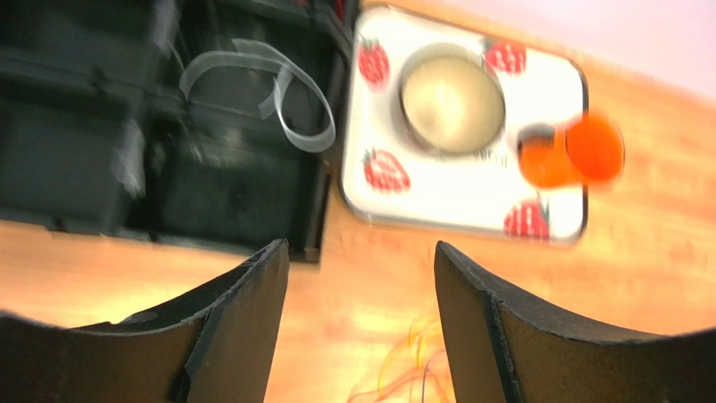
the black organizer box at 237,186 forward offset from the gripper tips along the gripper's pointing direction (meters) ... 0.179
lateral correction for the black organizer box at 237,186 ... left
